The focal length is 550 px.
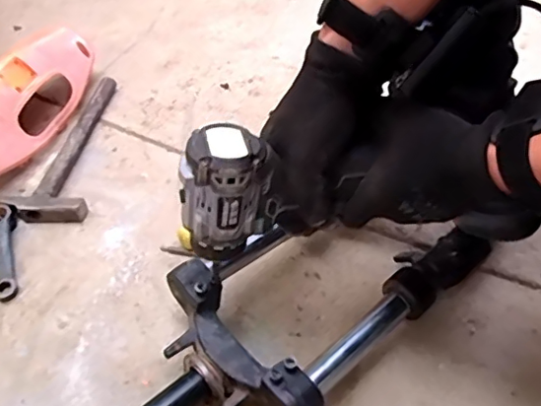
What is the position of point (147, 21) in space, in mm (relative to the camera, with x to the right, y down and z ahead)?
(-224, -330, 1003)

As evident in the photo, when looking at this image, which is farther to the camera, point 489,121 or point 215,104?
point 215,104

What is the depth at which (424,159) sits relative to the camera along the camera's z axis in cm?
36.7

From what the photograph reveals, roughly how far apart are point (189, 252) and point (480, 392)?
1.038 ft

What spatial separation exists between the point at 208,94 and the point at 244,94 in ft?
0.178

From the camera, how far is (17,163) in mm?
698

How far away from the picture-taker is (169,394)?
45.8 cm

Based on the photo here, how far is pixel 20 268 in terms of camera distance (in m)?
0.603

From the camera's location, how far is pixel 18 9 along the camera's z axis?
1043 mm

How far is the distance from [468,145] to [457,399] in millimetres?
246

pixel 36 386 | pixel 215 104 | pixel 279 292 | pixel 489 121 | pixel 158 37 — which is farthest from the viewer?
pixel 158 37

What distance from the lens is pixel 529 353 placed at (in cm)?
49.5

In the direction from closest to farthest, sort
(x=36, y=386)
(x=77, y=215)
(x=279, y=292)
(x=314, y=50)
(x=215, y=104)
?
(x=314, y=50) → (x=36, y=386) → (x=279, y=292) → (x=77, y=215) → (x=215, y=104)

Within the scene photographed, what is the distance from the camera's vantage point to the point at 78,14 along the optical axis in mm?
1036

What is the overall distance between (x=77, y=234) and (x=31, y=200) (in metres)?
0.072

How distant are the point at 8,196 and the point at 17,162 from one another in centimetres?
5.2

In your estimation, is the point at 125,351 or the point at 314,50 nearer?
the point at 314,50

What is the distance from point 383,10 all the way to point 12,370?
454 mm

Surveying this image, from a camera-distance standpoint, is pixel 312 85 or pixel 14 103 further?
pixel 14 103

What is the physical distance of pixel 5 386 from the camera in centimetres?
50.8

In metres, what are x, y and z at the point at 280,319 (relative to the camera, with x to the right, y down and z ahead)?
(0.010, 0.116, 0.546)

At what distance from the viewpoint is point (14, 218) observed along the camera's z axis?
25.32 inches

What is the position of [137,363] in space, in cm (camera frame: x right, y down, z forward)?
(-12.4, 14.9, 51.4)
